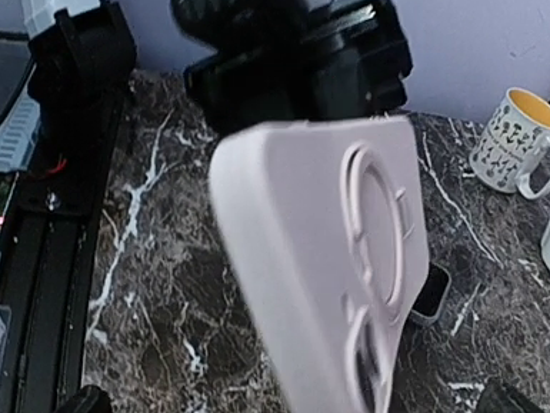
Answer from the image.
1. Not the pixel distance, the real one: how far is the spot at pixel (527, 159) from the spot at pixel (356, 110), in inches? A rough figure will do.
I get 19 inches.
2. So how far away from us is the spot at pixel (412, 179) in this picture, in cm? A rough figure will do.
The camera is 20 centimeters from the spot at pixel (412, 179).
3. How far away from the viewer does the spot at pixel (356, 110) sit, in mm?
About 184 millimeters from the camera.
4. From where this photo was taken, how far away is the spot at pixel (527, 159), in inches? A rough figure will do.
The spot at pixel (527, 159) sits about 22 inches away.
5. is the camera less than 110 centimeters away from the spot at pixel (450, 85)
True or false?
true
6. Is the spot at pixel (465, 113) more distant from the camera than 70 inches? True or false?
false
